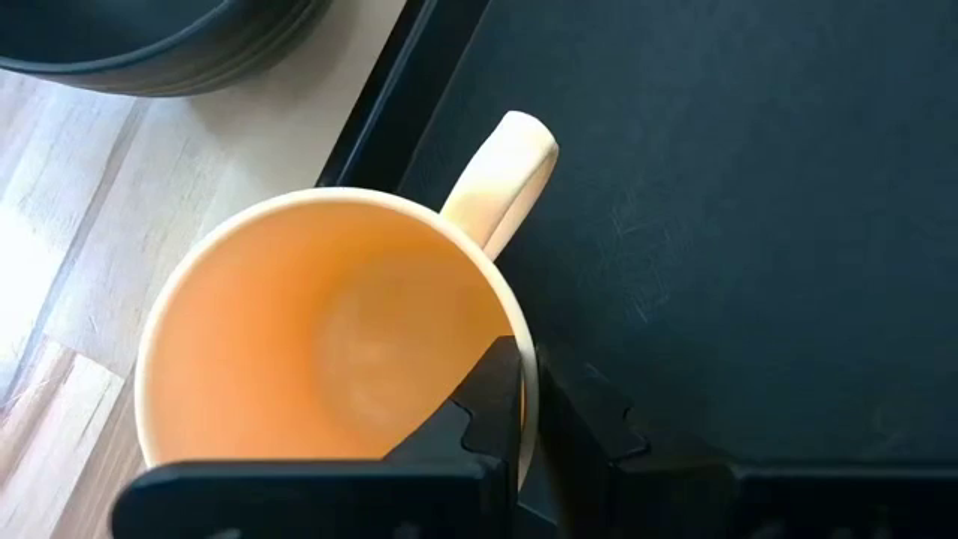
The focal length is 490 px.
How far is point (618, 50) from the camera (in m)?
0.195
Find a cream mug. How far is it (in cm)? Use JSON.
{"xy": [334, 309], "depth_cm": 14.5}
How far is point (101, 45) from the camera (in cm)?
19.2
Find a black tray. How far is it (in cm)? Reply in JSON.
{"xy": [729, 256], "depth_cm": 19.1}
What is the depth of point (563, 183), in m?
0.197
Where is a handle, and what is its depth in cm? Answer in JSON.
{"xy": [506, 172], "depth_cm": 11.9}
